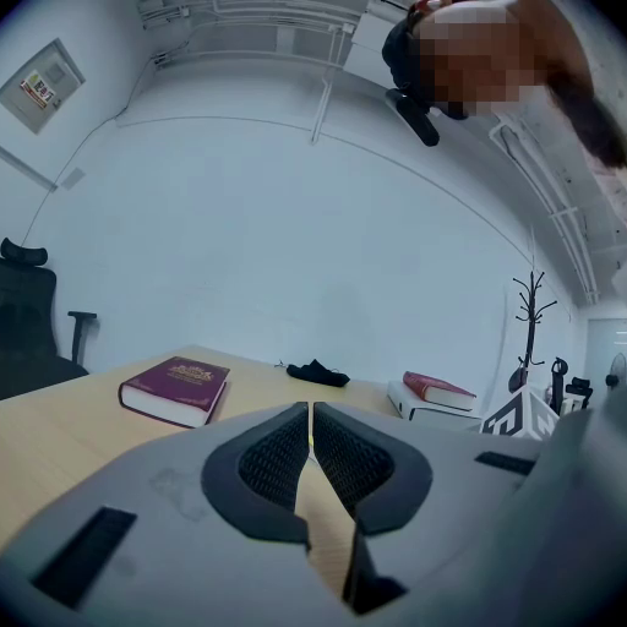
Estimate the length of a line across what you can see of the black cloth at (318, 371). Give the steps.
Real size ≈ 26.0 cm
Endpoints: (289, 365), (349, 379)
Size in pixels = sqrt((349 - 289)^2 + (379 - 365)^2) = 62 px
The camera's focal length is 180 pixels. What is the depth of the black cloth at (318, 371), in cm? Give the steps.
Depth = focal length * real size / size in pixels = 180 * 26.0 / 62 = 75.5 cm
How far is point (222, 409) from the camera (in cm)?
32.7
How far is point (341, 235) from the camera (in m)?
0.87
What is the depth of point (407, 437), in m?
0.06
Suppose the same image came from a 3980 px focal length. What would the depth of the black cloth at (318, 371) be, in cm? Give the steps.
Depth = focal length * real size / size in pixels = 3980 * 26.0 / 62 = 1669.0 cm
